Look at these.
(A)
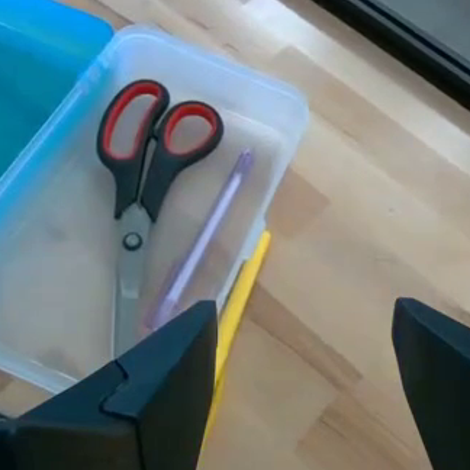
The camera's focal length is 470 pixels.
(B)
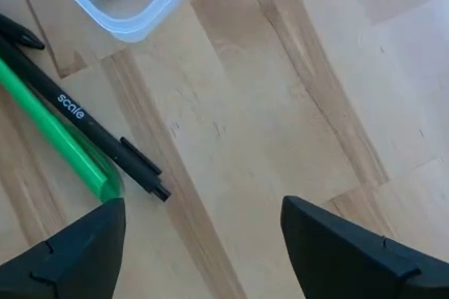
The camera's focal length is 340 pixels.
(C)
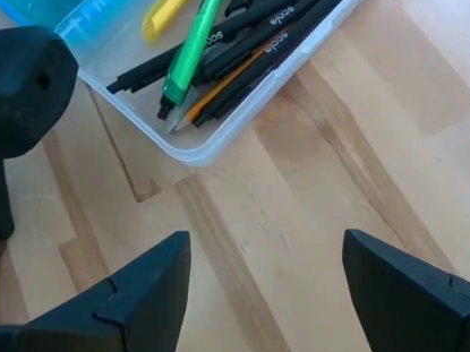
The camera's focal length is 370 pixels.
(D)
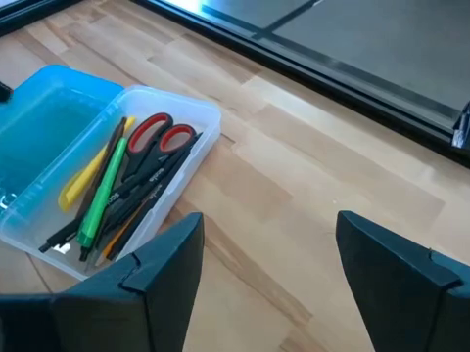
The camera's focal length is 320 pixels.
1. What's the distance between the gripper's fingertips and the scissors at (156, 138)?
11.2 inches.
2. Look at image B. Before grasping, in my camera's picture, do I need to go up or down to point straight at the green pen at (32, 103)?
Up.
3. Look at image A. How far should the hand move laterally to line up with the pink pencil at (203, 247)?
Left: 2.0 inches.
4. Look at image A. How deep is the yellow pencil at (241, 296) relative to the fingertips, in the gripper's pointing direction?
5.9 inches.
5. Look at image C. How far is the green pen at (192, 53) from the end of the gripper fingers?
5.9 inches.
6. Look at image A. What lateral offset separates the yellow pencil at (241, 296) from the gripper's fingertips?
Left: 1.1 inches.
